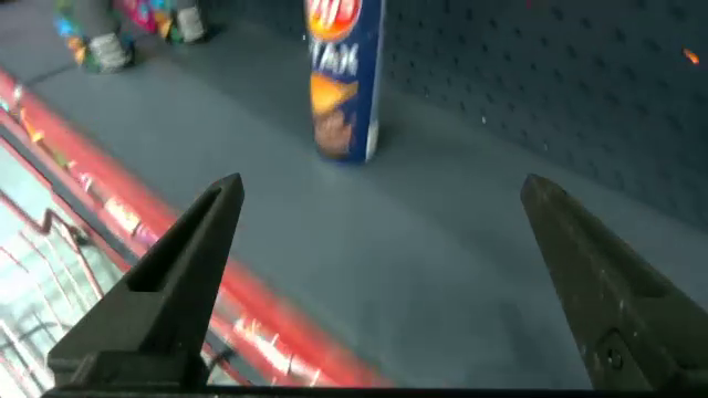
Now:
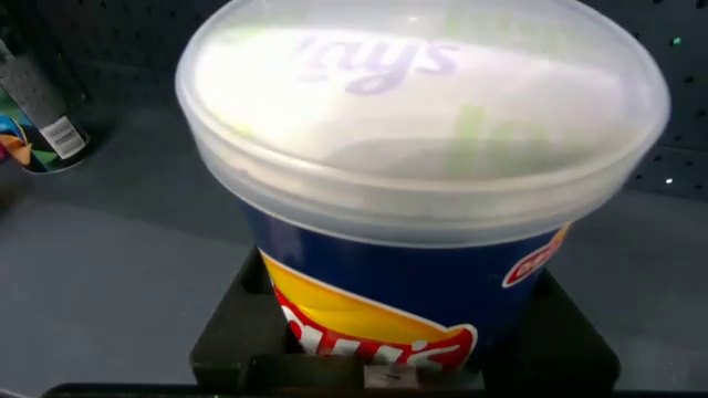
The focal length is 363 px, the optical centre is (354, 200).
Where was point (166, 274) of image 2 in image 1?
[218, 124]
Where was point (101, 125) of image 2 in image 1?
[218, 24]
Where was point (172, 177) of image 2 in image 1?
[249, 70]
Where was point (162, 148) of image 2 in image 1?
[251, 50]
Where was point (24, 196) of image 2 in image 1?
[159, 56]
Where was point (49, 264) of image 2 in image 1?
[157, 98]
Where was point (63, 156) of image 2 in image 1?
[188, 36]
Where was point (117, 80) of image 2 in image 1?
out of view
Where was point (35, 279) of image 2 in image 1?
[148, 103]
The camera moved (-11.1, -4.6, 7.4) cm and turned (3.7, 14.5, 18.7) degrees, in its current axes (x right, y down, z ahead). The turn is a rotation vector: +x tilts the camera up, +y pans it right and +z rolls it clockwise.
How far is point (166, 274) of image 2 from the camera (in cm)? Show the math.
Match in image 1: (218, 124)
Lens distortion: small
With the camera's turn undone = (218, 124) rotated by (-3.7, -14.5, -18.7) degrees = (86, 209)
Shift in x = 86 - 166 = -80 px
Pixels from centre = 86 - 354 = -268 px
Depth = (focal length · move right - pixels from centre · move ahead) / shift = (363 · (-11.1) - (-268) · 7.4) / (-80) = (-4029.3 - (-1983.2)) / (-80) = -2046.1 / (-80) = 25.6 cm
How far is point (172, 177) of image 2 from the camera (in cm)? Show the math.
Match in image 1: (249, 70)
Lens distortion: small
With the camera's turn undone = (249, 70) rotated by (-3.7, -14.5, -18.7) degrees = (105, 141)
Shift in x = 105 - 172 = -67 px
Pixels from centre = 105 - 354 = -249 px
Depth = (focal length · move right - pixels from centre · move ahead) / shift = (363 · (-11.1) - (-249) · 7.4) / (-67) = (-4029.3 - (-1842.6)) / (-67) = -2186.7 / (-67) = 32.6 cm
